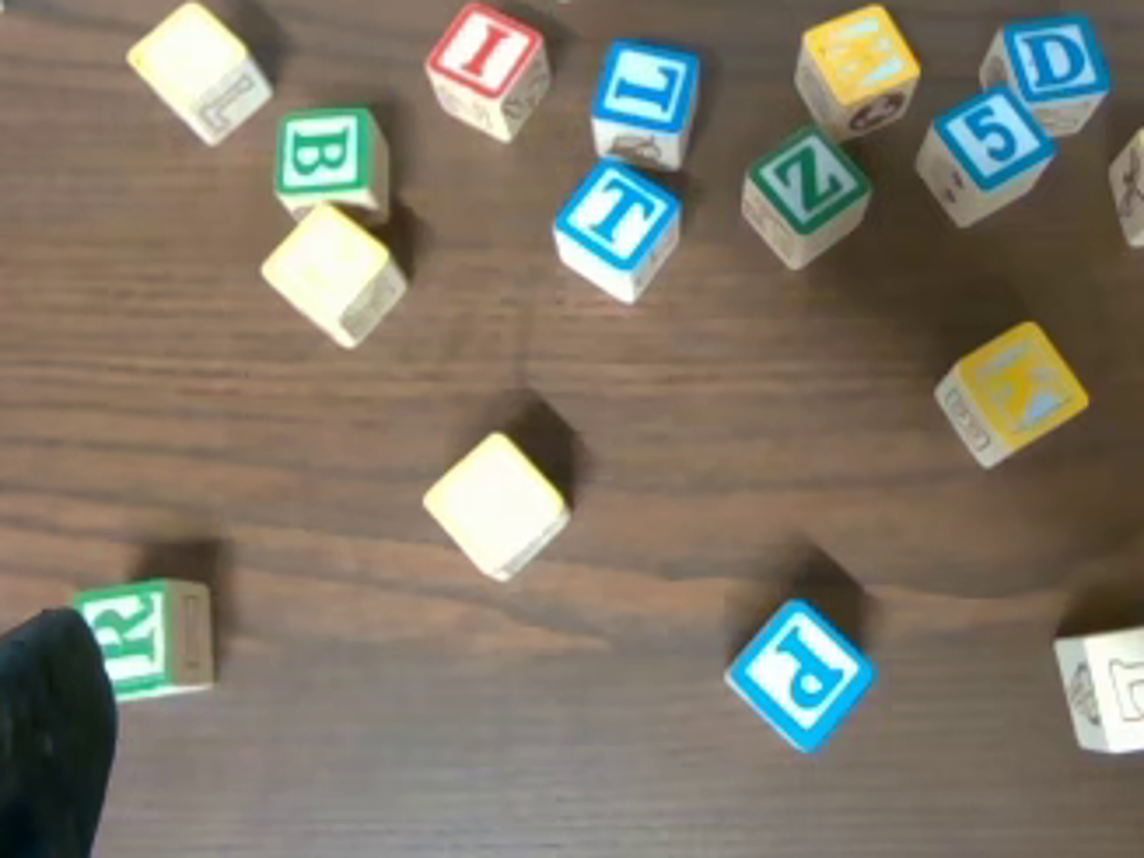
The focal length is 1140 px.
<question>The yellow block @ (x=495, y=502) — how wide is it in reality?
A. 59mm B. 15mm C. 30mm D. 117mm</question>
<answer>C.</answer>
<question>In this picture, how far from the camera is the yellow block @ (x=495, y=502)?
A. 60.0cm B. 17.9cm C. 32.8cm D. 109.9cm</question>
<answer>C.</answer>
